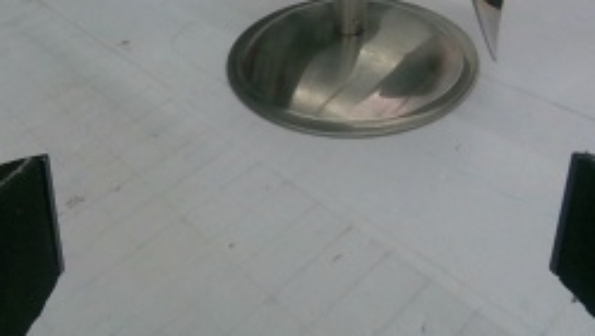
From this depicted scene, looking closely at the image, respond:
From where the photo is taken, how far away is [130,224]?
0.762ft

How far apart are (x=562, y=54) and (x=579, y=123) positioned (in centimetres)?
6.2

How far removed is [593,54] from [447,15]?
8.7 cm

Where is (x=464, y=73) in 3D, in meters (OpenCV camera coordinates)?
(0.090, -0.052, 0.293)

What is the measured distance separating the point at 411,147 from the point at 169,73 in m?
0.15

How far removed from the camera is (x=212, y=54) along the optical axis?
0.33m

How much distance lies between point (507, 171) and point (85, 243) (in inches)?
7.59

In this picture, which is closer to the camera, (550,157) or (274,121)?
(550,157)

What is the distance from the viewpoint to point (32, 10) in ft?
1.28

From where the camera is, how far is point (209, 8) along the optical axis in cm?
37.4

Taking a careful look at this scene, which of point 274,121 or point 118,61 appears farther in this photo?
point 118,61

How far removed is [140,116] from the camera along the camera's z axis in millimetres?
288

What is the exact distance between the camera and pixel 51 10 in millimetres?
389

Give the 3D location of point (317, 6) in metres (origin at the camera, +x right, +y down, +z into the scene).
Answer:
(0.013, -0.111, 0.357)

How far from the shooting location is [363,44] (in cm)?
31.1

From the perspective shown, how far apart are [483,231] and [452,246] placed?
0.051 feet

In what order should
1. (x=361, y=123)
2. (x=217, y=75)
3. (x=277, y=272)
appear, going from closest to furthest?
1. (x=277, y=272)
2. (x=361, y=123)
3. (x=217, y=75)

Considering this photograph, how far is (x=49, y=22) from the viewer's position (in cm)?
37.4

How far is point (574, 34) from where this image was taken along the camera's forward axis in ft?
1.06

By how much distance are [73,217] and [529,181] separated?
208 mm

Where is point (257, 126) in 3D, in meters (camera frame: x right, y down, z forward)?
(-0.022, -0.023, 0.277)

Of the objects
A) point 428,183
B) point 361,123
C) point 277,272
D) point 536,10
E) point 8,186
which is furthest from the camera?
point 536,10

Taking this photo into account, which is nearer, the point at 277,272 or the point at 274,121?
the point at 277,272
